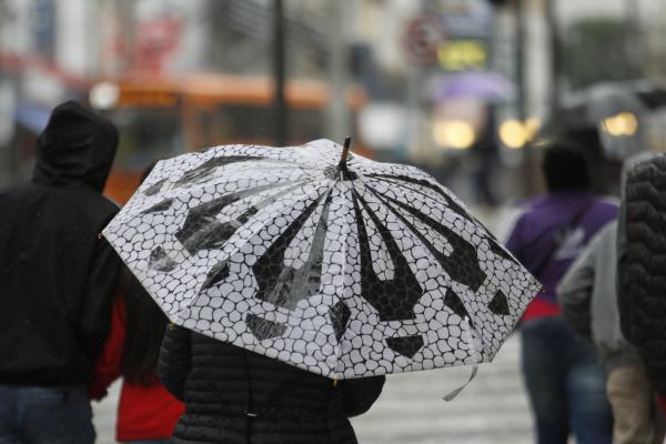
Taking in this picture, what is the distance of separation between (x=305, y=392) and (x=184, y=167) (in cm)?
73

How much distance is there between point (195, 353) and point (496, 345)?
0.90 meters

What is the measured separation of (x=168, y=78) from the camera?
78562 millimetres

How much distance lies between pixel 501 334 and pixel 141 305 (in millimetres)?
2289

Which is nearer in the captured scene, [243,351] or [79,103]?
[243,351]

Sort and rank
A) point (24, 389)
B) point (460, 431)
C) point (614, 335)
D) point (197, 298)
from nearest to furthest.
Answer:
point (197, 298), point (24, 389), point (614, 335), point (460, 431)

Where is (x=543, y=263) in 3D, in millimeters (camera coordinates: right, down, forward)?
(1009, 200, 14828)

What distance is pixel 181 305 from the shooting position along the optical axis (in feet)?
25.5

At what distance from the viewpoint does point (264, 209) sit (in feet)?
26.2

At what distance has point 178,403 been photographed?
10836mm

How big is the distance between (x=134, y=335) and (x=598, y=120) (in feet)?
42.3

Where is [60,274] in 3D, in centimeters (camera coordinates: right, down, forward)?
(-90, 17, 1020)

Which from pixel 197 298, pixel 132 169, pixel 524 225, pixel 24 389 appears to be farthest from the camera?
pixel 132 169

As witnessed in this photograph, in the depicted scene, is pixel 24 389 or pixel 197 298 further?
pixel 24 389

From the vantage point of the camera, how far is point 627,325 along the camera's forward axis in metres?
10.1

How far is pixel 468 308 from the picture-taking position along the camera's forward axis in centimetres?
816

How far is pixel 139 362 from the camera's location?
10.6m

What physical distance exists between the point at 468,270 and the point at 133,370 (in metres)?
2.61

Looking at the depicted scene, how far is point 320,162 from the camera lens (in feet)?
27.6

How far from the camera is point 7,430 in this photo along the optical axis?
10.1 m

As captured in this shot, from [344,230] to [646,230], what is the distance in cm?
207

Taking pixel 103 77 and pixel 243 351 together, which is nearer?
pixel 243 351

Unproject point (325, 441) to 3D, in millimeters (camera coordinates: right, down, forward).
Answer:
(-20, 603, 8508)
